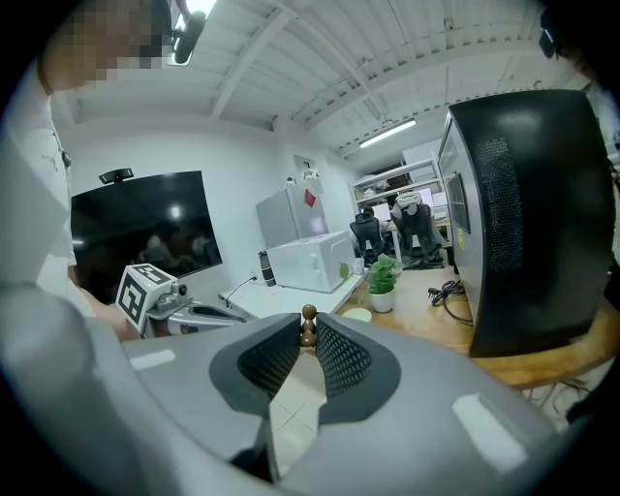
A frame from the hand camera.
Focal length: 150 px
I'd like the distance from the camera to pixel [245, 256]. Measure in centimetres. 145cm.
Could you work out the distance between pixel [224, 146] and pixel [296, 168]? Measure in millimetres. 998mm.
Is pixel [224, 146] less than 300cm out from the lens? Yep.
